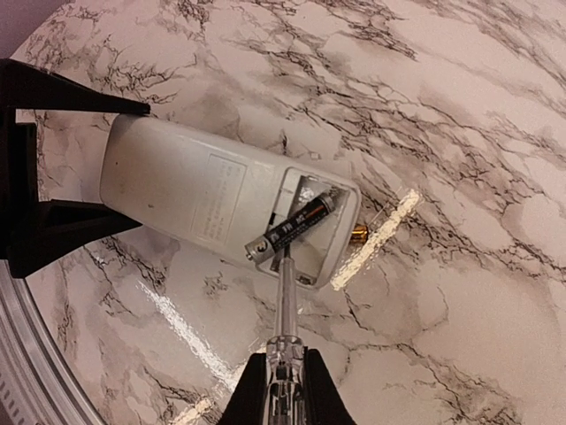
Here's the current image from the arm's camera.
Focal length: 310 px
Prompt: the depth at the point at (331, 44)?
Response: Estimated at 23.2 centimetres.

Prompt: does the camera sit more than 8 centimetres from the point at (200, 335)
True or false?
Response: true

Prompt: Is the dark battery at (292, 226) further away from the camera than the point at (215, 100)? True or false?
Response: false

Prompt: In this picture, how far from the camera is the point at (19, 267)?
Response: Its depth is about 10.9 centimetres.

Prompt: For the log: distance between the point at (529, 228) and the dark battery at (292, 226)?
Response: The distance is about 18.0 centimetres.

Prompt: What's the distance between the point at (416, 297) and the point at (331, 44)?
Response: My estimate is 20.8 centimetres.

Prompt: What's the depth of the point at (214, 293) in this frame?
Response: 18.7 centimetres from the camera.

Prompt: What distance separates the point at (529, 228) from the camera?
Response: Somewhere near 16.6 centimetres.

